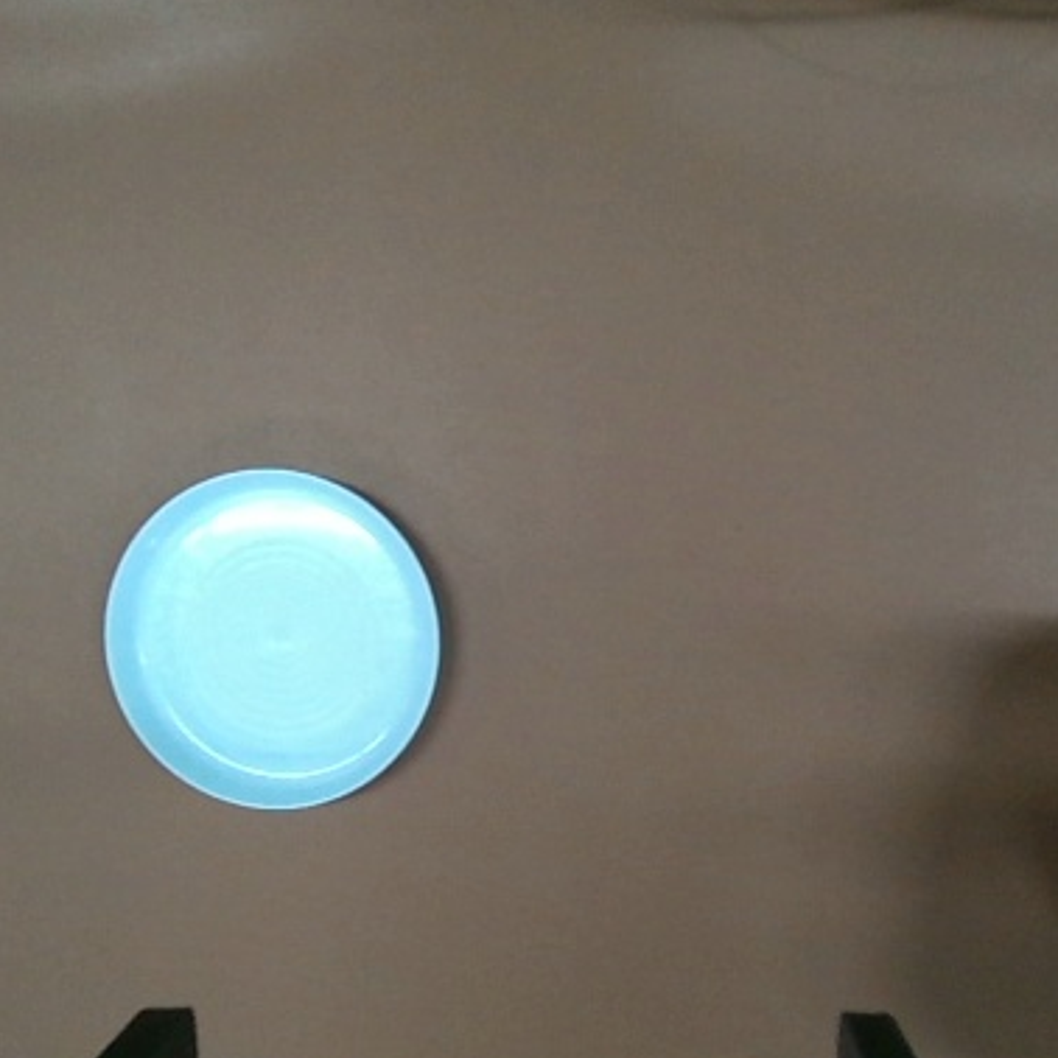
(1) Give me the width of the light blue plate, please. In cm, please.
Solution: approximately 18.4 cm
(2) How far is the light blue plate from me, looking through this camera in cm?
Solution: approximately 59.8 cm
